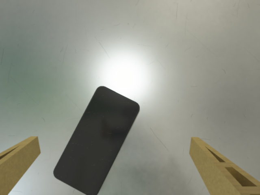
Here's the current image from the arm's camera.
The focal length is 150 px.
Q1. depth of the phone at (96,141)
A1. around 22.1 cm

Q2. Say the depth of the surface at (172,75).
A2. around 23.8 cm

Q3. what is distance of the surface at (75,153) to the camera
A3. around 22.0 cm

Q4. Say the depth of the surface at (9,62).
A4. around 24.1 cm

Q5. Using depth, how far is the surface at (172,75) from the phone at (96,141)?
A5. around 15.1 cm

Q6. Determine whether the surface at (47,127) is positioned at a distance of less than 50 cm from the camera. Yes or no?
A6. yes

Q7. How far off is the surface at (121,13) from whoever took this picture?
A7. around 24.7 cm

